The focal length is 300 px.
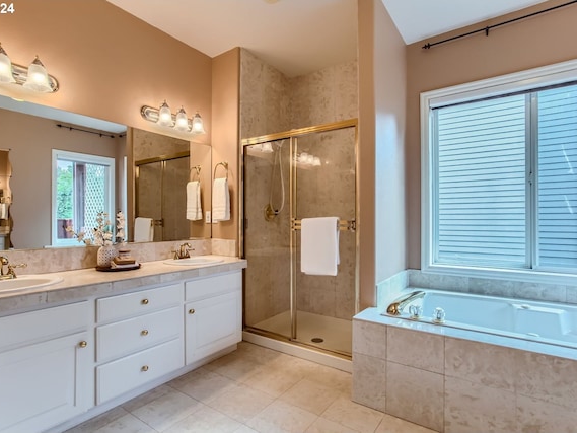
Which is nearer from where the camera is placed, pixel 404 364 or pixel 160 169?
pixel 404 364

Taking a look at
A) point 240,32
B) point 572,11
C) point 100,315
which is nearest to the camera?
point 100,315

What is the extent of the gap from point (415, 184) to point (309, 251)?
3.70ft

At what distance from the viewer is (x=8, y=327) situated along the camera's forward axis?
54.5 inches

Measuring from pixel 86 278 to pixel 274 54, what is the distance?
263cm

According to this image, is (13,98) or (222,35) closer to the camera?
(13,98)

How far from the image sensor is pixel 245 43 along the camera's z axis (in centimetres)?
285

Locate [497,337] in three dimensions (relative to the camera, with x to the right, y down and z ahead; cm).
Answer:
(113, 65, 159)

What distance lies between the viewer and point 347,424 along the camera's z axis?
1715 millimetres

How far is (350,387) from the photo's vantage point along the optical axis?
209 centimetres

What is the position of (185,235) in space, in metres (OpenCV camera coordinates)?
(-0.99, 0.18, 2.86)

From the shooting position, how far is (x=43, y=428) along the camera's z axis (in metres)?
1.49

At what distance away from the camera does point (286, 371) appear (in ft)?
7.65

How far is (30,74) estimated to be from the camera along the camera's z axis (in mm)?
1871

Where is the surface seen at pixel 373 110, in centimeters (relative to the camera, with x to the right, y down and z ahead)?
(60, -75, 208)

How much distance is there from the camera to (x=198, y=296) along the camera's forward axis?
2261mm

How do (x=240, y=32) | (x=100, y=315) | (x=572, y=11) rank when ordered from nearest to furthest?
(x=100, y=315), (x=572, y=11), (x=240, y=32)

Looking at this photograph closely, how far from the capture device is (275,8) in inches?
92.9

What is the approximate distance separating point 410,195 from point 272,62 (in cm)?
204

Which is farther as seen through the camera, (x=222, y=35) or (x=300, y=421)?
(x=222, y=35)

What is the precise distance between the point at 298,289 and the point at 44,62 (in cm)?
273

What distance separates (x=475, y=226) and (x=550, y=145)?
2.62 ft

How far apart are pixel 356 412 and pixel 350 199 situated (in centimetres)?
158
